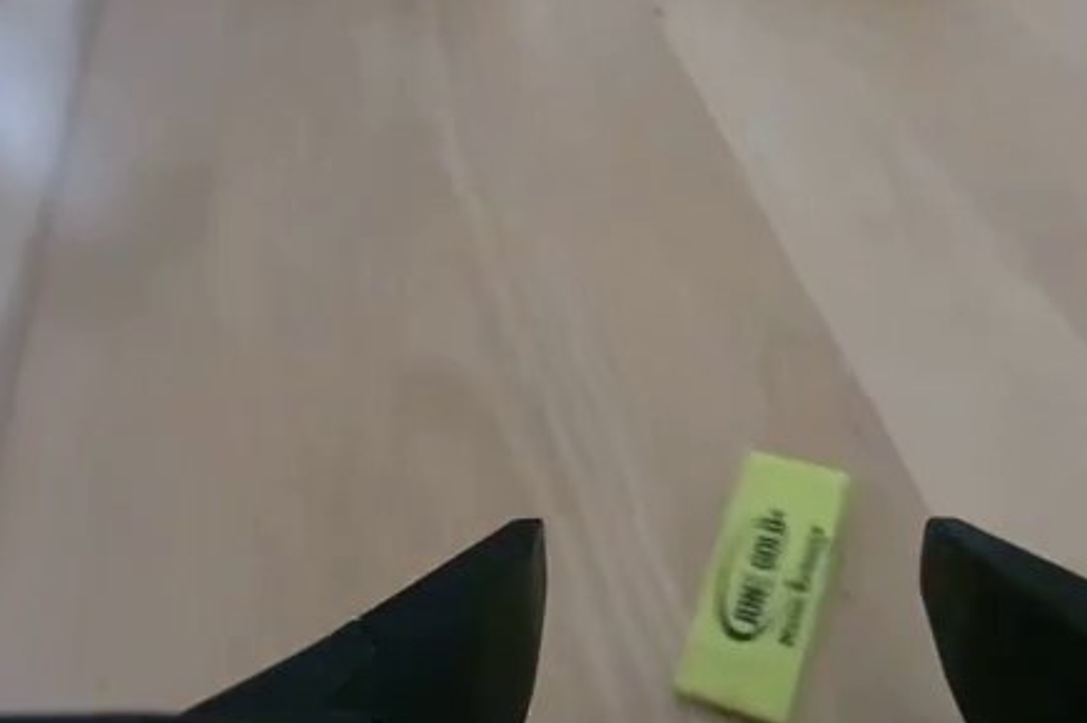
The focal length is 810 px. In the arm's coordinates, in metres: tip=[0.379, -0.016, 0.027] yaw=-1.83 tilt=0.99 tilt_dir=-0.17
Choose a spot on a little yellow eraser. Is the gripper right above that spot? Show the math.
Little yellow eraser: at (764, 589)
Spot straight below the gripper: (744, 632)
Gap right in the image: about 0.003 m
Gap up in the image: about 0.007 m
Image right, in the arm's axes = (cos(yaw), sin(yaw)) = (cos(-1.83), sin(-1.83)) = (-0.256, -0.967)
Image up, in the arm's axes = (-sin(yaw), cos(yaw)) = (0.967, -0.256)
Move = gap right * image right + gap up * image up = 0.003 * (-0.256, -0.967) + 0.007 * (0.967, -0.256) = (0.006, -0.005) m
New position = tip + move = (0.379, -0.016) + (0.006, -0.005) = (0.385, -0.021) m
Distance to move = sqrt(0.006^2 + (-0.005)^2) = 0.008 m
Lined up (within 0.02 m)? 0.008 < 0.02, so yes
